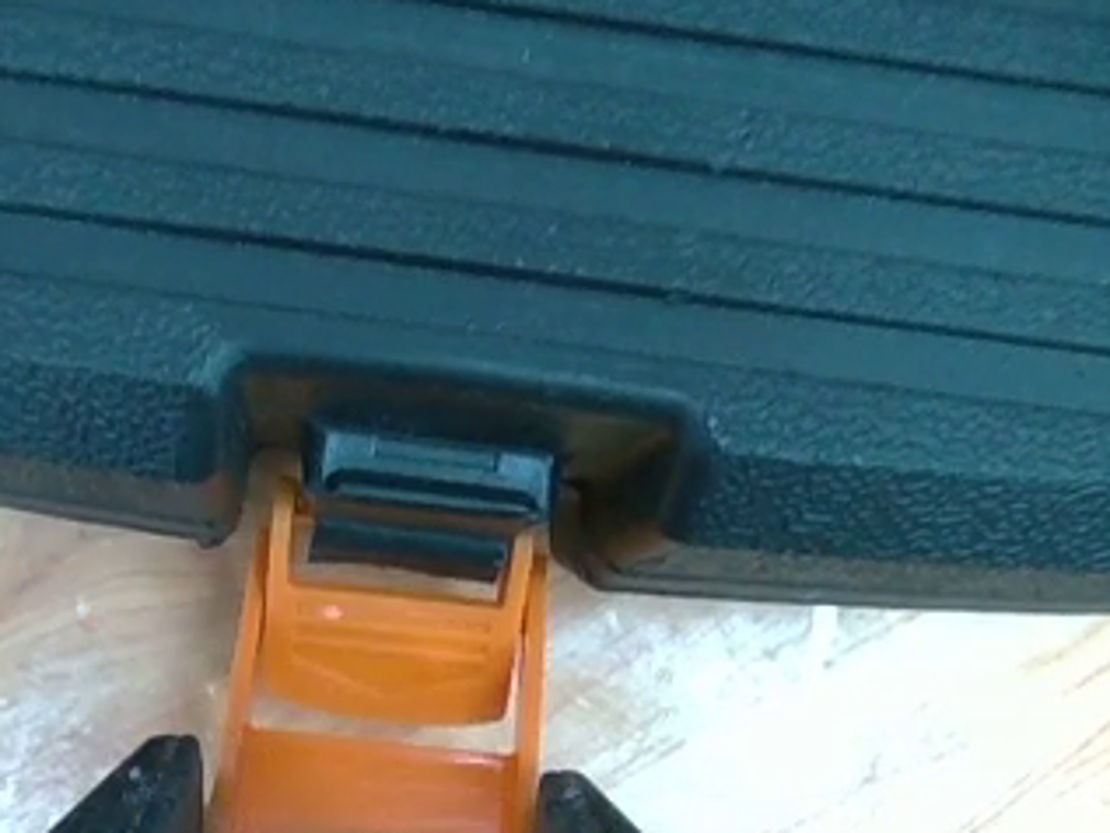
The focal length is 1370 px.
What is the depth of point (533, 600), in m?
0.155
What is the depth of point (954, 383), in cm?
12.5
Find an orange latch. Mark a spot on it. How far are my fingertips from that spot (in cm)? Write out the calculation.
Where the fingertips would meet: pixel (371, 788), depth ~ 14.9 cm
Orange latch: pixel (337, 817), depth ~ 15.1 cm
Ahead = object depth - fingertip depth = 15.1 - 14.9 = 0.2 cm
Right of the fingertips ~ -0.4 cm
Down from the fingertips ~ 0.3 cm
Distance = sqrt(ahead**2 + right**2 + down**2) = sqrt(0.2**2 + (-0.4)**2 + 0.3**2) = 0.5 cm
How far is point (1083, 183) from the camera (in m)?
0.126
